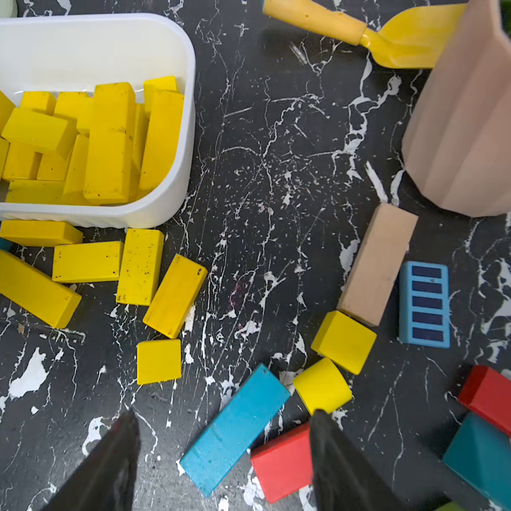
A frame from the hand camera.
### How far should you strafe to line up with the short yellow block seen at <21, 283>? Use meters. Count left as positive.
+0.178

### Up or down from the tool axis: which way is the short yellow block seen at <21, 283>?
down

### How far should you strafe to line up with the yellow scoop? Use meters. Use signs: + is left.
-0.169

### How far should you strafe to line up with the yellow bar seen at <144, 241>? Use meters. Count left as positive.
+0.071

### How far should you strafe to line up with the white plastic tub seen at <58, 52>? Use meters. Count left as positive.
+0.157

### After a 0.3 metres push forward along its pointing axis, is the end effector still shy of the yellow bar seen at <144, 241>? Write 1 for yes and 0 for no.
0

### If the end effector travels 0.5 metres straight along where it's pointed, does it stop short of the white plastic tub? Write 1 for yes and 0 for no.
0

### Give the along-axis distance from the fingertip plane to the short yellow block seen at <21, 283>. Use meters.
0.151

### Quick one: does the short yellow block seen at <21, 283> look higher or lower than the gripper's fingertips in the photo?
higher

